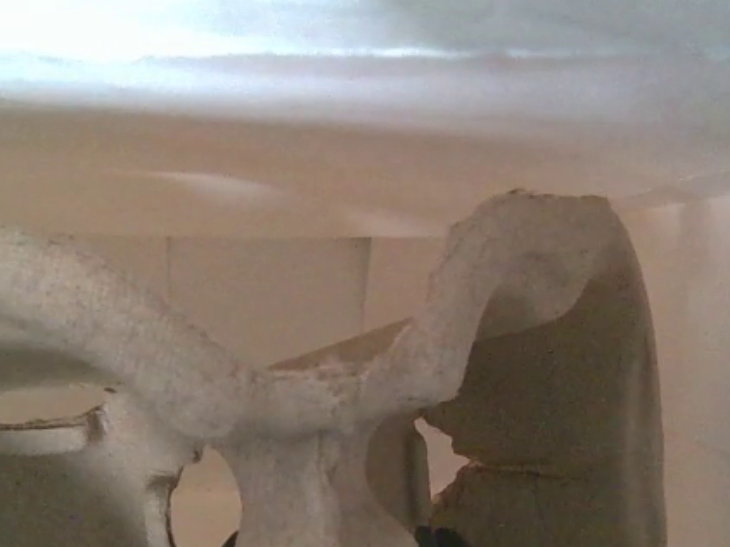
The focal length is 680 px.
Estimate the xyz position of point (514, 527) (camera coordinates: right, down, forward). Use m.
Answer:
(0.029, 0.050, 0.132)

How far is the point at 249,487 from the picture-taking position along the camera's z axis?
7.0 cm

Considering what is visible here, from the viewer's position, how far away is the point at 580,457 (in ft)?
0.42

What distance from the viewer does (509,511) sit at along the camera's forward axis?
0.13 metres

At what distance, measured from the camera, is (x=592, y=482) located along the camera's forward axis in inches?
5.02

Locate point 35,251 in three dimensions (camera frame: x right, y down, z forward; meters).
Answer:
(-0.031, -0.002, 0.062)

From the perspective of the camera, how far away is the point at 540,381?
127 mm

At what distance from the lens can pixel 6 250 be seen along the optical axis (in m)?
0.06

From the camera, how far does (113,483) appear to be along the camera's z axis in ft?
0.39

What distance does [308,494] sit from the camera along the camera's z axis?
67 mm

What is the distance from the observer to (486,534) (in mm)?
133

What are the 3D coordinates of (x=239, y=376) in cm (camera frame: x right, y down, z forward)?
(-1.2, 1.0, 6.4)
